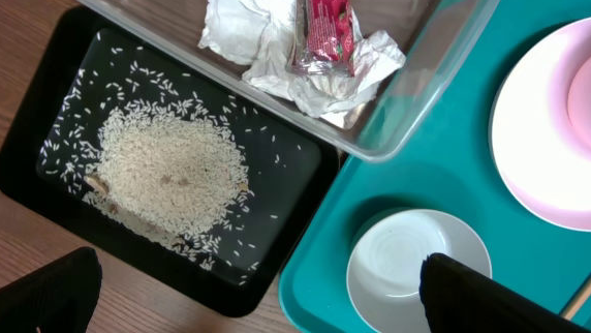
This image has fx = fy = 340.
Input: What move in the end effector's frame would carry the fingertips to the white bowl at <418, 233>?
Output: Move the gripper 15.1 centimeters to the right, 14.3 centimeters down and 18.3 centimeters forward.
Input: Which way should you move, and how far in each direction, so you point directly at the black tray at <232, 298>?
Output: 2.9 centimeters to the left and 20.7 centimeters down.
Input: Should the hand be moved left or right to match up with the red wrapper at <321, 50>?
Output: Right.
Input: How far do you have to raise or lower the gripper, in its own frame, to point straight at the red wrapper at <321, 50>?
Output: A correction of 2.6 centimeters up.
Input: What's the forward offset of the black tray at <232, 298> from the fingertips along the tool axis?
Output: Roughly 16.1 centimeters.
